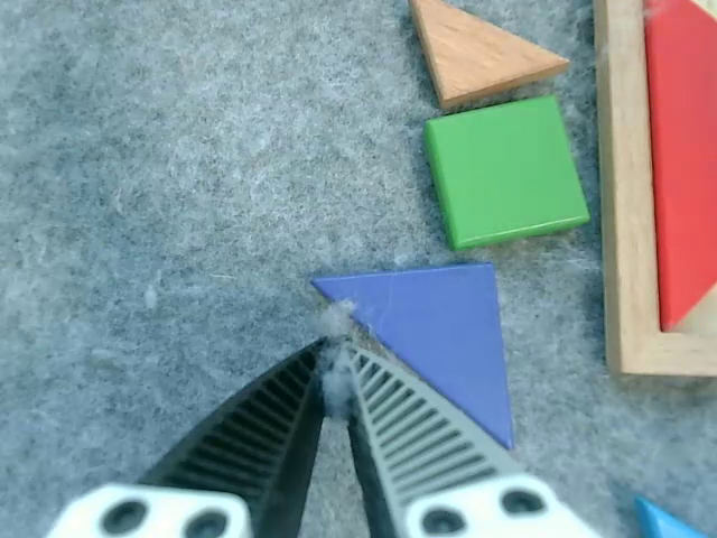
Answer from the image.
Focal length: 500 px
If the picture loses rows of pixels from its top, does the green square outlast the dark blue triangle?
no
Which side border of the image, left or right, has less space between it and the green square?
right
